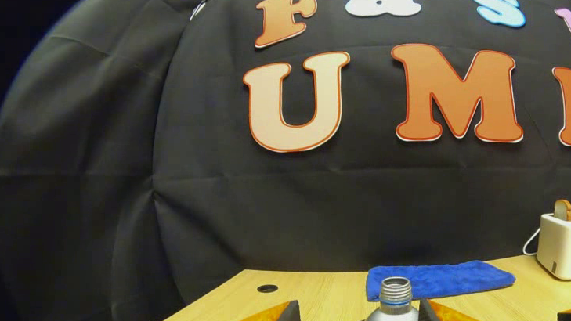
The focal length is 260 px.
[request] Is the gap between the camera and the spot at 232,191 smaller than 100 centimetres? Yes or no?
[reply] Yes
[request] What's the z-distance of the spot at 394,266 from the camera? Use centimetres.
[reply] 53 centimetres
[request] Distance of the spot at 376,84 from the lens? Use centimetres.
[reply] 57 centimetres
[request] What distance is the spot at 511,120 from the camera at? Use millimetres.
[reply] 454 millimetres
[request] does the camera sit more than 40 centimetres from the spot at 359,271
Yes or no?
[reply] Yes
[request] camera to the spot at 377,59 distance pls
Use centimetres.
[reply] 57 centimetres
